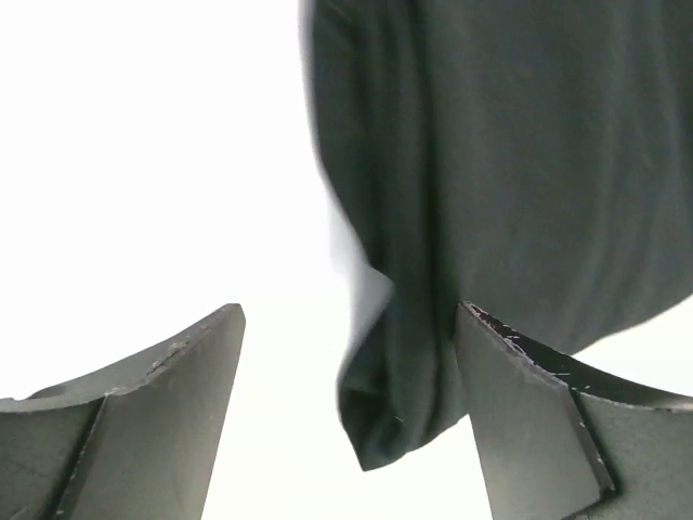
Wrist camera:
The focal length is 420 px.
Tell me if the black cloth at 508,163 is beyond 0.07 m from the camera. yes
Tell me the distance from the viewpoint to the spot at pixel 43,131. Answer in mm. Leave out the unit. 110
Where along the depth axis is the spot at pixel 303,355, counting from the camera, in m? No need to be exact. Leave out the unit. 0.17
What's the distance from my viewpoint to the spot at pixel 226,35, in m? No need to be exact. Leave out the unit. 0.12
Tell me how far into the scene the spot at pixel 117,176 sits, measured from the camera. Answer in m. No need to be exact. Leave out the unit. 0.12
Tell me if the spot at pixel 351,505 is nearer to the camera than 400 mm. yes
